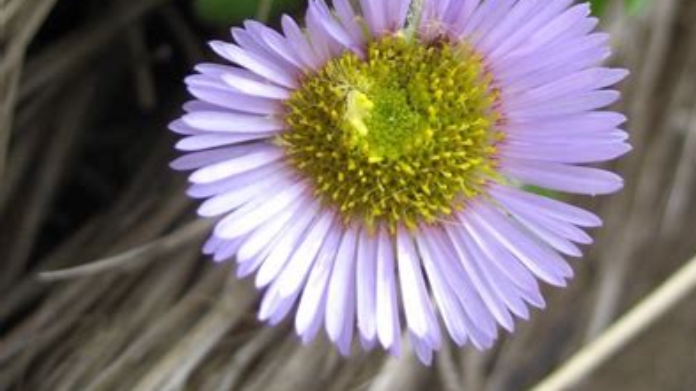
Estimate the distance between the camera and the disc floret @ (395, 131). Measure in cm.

16.1

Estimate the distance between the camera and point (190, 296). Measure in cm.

16.7

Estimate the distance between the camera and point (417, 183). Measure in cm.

16.1

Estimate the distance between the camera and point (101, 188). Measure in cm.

18.7

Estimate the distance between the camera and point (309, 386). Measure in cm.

17.4

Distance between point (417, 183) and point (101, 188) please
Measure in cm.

4.2

